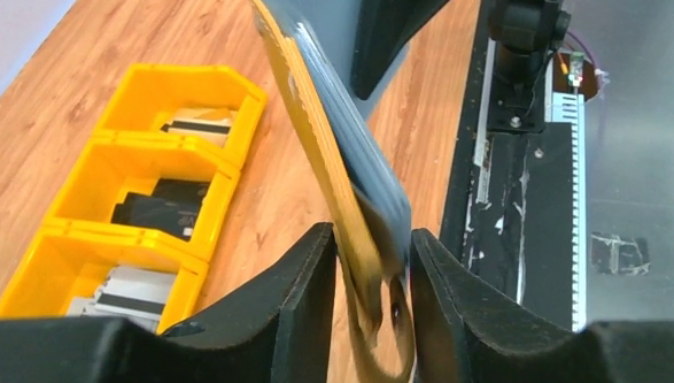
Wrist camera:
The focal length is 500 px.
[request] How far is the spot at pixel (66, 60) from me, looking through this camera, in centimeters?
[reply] Around 81.7 centimeters.
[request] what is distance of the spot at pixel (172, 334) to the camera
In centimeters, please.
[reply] Around 7.6 centimeters.
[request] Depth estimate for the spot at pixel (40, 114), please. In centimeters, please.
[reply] Around 76.2 centimeters.
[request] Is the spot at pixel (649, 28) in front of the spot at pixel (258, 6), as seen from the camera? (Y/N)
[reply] N.
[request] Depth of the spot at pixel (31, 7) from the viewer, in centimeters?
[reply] Around 83.6 centimeters.
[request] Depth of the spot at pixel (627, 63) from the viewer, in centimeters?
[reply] Around 63.2 centimeters.
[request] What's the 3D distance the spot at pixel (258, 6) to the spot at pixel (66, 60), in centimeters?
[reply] Around 82.7 centimeters.
